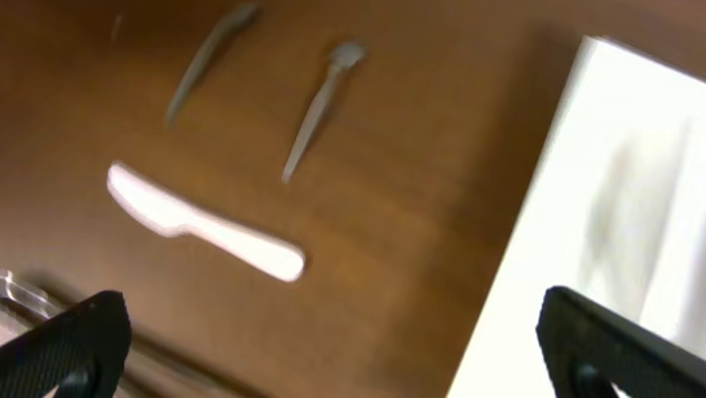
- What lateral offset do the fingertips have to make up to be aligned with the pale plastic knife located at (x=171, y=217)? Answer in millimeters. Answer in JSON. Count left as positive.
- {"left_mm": 130}
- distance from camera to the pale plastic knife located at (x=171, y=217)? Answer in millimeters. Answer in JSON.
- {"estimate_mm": 338}
